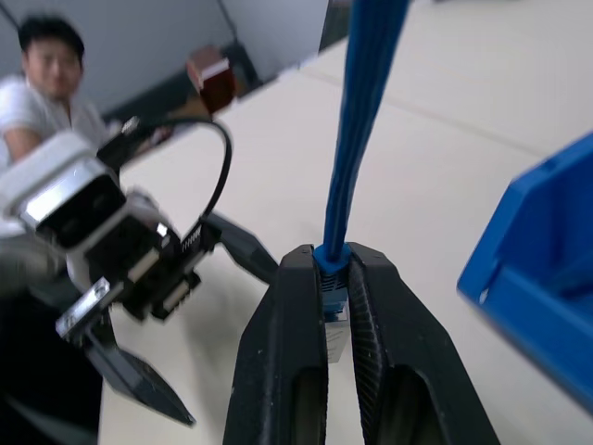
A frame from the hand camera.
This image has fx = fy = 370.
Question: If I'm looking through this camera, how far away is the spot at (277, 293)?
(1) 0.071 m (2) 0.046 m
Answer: (1)

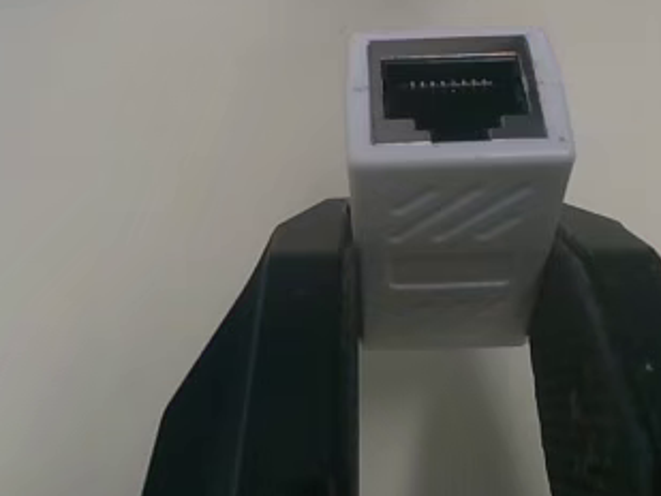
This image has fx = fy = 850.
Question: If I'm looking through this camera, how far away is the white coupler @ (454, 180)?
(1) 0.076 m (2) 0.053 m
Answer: (1)

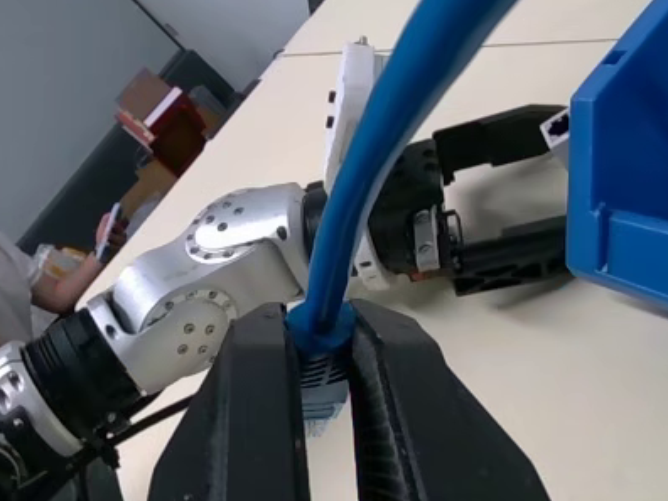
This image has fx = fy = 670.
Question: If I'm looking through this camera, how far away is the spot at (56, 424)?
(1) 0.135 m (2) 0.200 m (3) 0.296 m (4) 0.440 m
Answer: (3)

